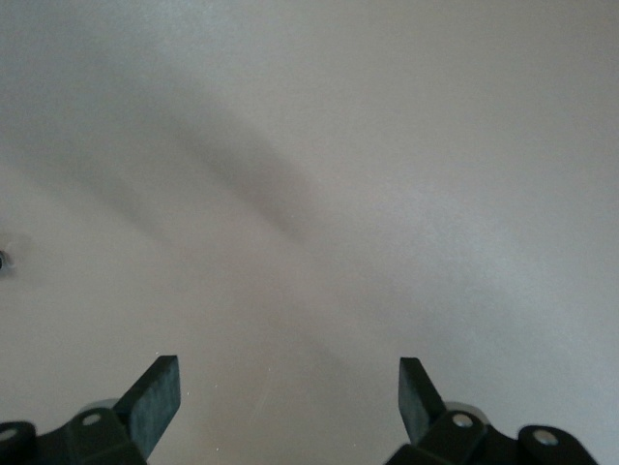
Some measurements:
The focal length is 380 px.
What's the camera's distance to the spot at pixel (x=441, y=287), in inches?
10.9 in

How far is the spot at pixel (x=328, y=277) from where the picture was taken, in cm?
27.3 cm

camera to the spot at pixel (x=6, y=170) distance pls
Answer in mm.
248 mm

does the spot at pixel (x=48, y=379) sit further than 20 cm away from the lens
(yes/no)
yes

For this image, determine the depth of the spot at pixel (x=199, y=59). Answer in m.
0.232 m

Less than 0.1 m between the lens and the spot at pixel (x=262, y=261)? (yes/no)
no

